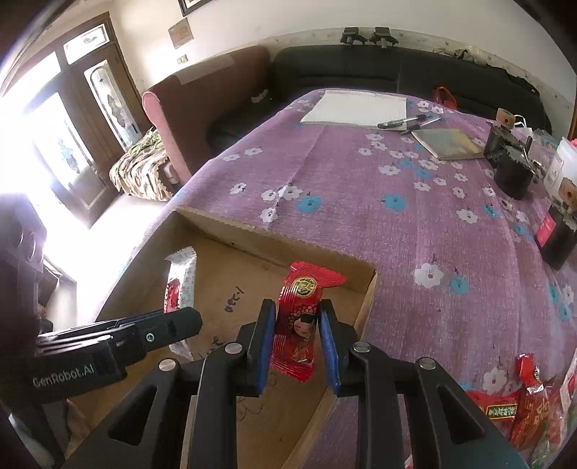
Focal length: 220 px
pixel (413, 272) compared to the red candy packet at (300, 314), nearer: red candy packet at (300, 314)
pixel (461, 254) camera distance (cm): 16
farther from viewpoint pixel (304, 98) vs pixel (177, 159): pixel (177, 159)
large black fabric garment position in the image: Not in view.
